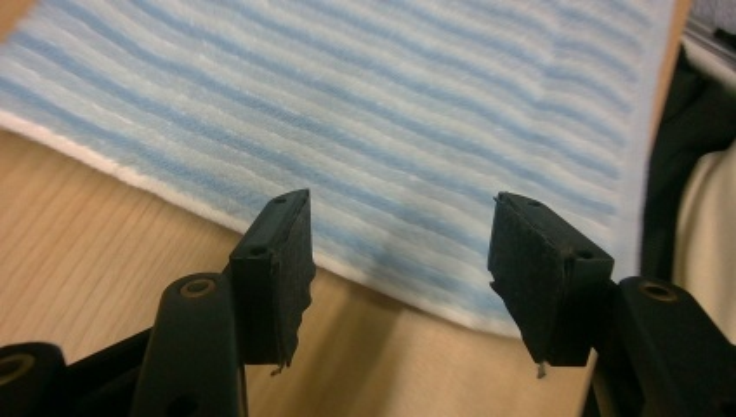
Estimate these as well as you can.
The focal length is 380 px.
**Question:** Please give distance of the hem at (408, 296) from the spot at pixel (422, 26). In cm, please. Roughly is fine.
**Answer:** That's roughly 13 centimetres.

**Question:** Distance of the spot at pixel (710, 70) relative to the spot at pixel (30, 277) (cm)? Roughly is fine.
**Answer:** The distance is about 40 centimetres.

**Question:** So how far away from us is the hem at (408, 296) in this picture (cm)? Roughly is fine.
**Answer:** Looks like 15 centimetres.

